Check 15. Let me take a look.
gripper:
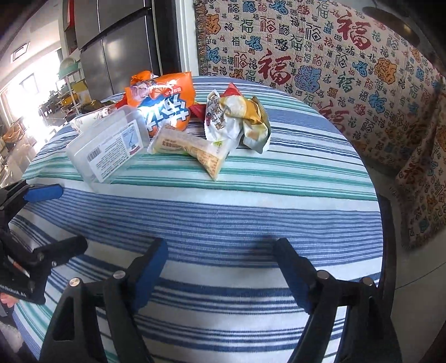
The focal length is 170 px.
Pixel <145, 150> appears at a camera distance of 17.8 cm.
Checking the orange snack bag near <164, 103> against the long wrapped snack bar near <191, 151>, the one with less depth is the long wrapped snack bar.
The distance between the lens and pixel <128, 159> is 16.1 cm.
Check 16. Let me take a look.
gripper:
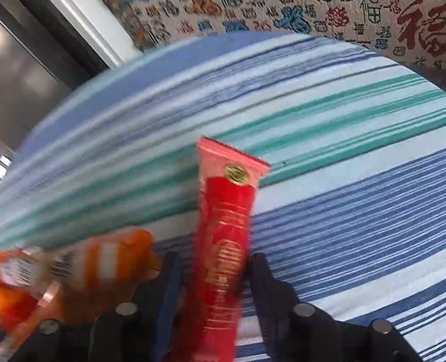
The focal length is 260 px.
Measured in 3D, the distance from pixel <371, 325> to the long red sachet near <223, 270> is 6.4 cm.
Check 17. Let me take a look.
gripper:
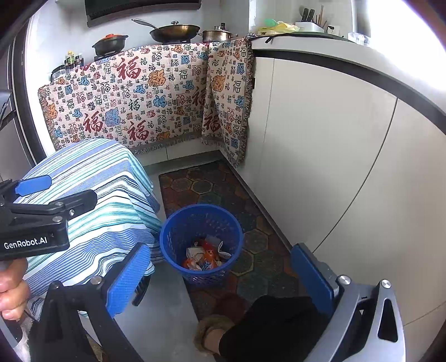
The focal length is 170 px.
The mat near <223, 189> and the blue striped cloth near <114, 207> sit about 75.8 cm from each other.
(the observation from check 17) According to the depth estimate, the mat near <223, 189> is 102.2 cm from the camera.
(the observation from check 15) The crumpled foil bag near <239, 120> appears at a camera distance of 17.1 cm.
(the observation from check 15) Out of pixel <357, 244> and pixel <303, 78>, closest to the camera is pixel <357, 244>.
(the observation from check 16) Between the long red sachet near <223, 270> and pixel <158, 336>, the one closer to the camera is pixel <158, 336>.
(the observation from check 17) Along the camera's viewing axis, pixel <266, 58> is 51.3 cm out.
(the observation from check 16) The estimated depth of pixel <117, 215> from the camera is 16.7 cm.
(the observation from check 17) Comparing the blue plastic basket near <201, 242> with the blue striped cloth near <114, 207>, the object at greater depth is the blue plastic basket.
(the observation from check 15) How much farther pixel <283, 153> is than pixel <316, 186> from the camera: 3.0 cm.
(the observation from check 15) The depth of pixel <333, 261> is 10.7 cm.
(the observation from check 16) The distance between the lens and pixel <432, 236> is 9.8 cm.
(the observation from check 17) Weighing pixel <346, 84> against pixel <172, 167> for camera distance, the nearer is pixel <346, 84>.
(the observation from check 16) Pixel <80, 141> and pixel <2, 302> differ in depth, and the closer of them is pixel <2, 302>.
